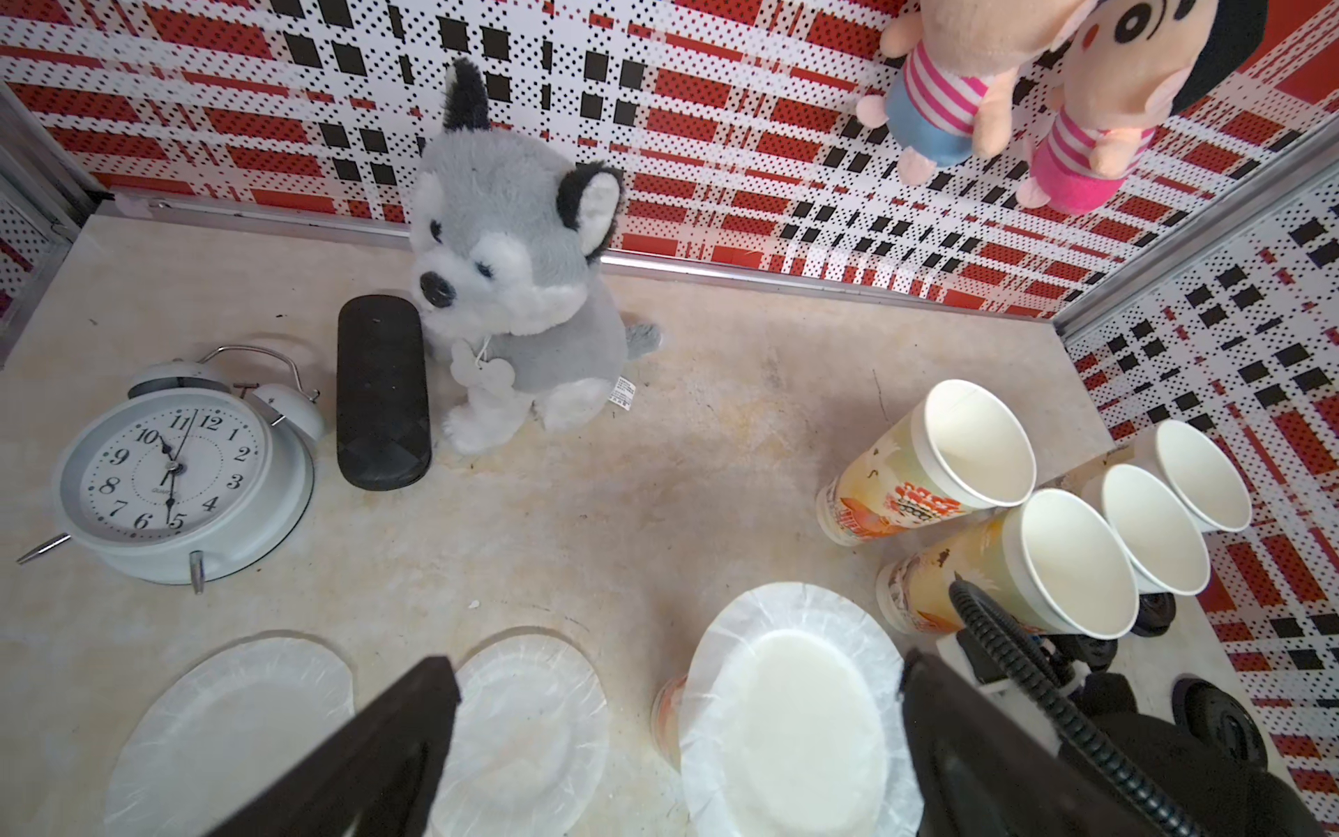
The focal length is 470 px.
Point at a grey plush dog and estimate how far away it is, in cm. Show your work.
Location: (508, 275)
Opposite edges: (413, 268), (617, 224)
Apparent size = √((617 − 413)² + (268 − 224)²) = 209 px
Real size ≈ 11.9 cm
Distance from the camera = focal length × real size / apparent size = 470 × 11.9 / 209 = 26.8 cm
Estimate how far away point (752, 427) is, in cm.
48.5
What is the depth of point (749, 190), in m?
0.53
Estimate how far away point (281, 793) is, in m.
0.06
